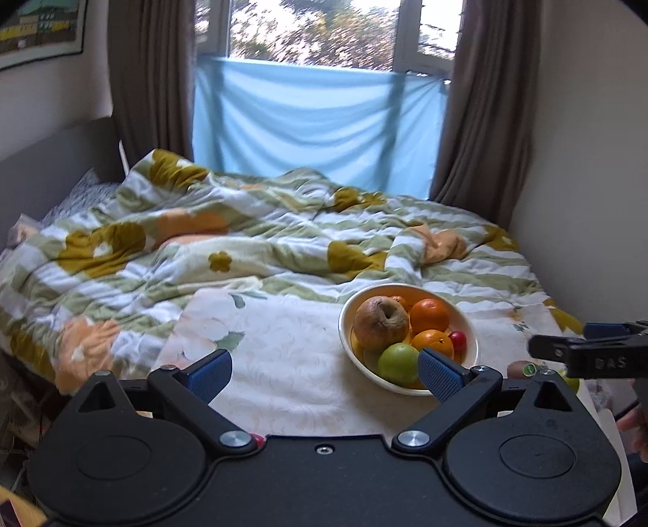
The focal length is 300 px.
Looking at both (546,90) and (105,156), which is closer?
(546,90)

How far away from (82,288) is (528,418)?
36.81 inches

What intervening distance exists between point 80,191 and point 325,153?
47.26 inches

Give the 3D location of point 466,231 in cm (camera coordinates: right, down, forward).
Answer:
(53.6, -19.5, 104.0)

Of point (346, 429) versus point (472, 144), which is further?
point (472, 144)

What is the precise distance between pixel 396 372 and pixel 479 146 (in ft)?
4.308

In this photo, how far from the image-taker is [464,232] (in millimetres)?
1021

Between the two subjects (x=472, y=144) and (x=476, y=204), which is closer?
(x=472, y=144)

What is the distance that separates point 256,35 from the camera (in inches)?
43.18

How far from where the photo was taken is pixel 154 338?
564 millimetres

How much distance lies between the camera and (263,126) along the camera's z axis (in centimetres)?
137.4

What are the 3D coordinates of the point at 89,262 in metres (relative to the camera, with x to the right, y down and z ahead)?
(-0.706, -0.061, 0.703)

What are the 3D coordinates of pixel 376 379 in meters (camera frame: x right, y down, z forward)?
(0.057, 0.104, 0.314)

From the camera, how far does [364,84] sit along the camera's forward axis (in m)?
1.225

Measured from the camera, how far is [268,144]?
1430 mm

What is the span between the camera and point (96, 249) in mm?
740

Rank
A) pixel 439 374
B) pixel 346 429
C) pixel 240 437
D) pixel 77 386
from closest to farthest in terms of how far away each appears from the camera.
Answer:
pixel 240 437 < pixel 439 374 < pixel 346 429 < pixel 77 386

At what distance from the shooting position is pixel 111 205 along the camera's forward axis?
0.853 m

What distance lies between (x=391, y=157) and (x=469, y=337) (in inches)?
51.00

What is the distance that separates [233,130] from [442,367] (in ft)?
5.273

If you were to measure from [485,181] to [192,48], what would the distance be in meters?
1.542

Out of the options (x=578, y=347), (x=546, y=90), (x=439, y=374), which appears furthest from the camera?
(x=546, y=90)

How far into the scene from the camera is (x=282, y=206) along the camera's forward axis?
39.26 inches
